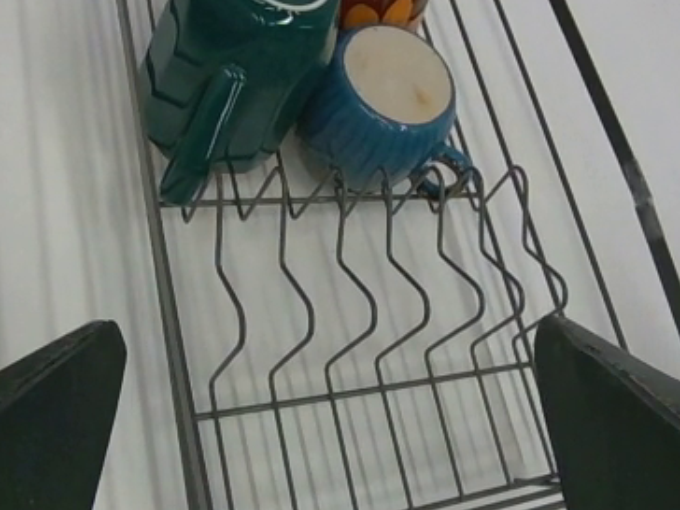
- If the arm is centered on the teal mug located at (243, 38) and needs to be centered on the blue cup located at (380, 113), does it move right or left in the camera view?
- right
- Is it accurate to tell a viewer of this photo that the blue cup located at (380, 113) sits on the right side of the teal mug located at (243, 38)?
- yes
